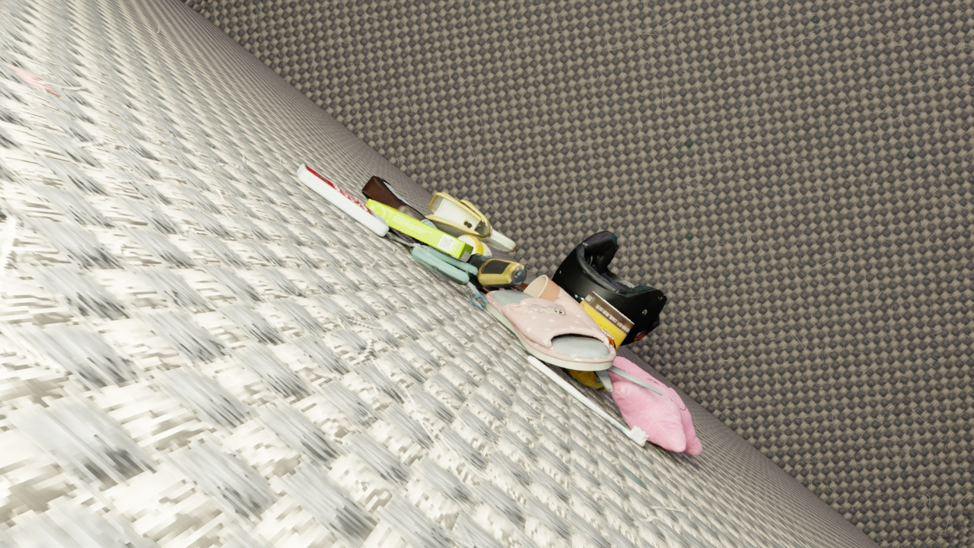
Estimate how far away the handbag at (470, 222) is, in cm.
128.8
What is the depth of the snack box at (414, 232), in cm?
102.6
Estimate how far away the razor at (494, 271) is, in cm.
103.7
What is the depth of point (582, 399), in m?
0.842
